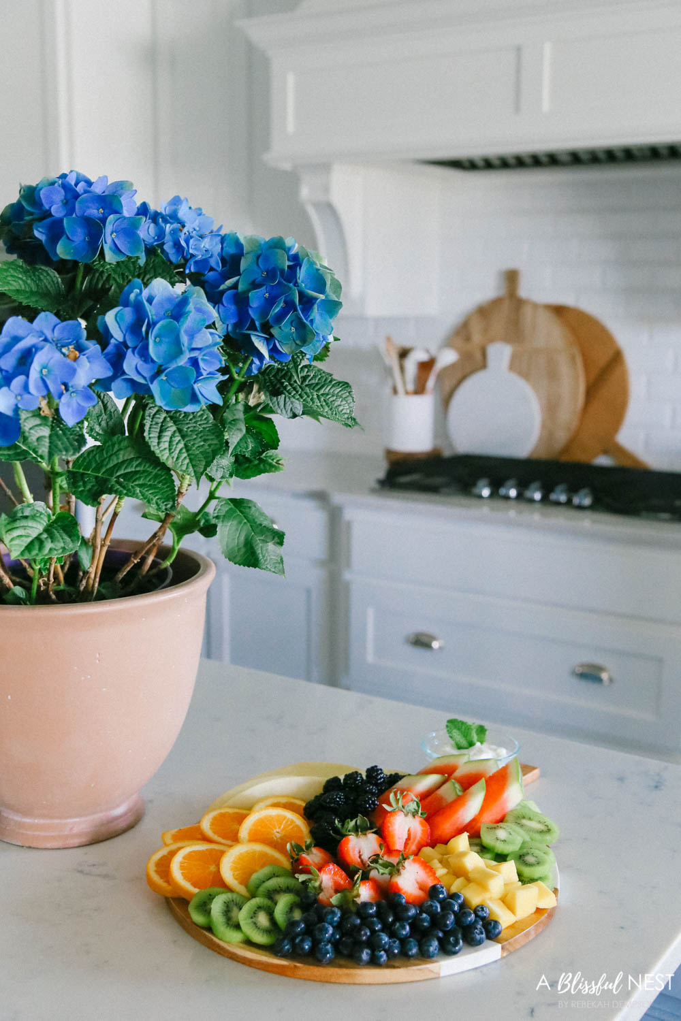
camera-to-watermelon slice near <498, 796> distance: 1.53m
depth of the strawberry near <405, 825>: 1.45m
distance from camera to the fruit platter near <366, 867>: 1.40m
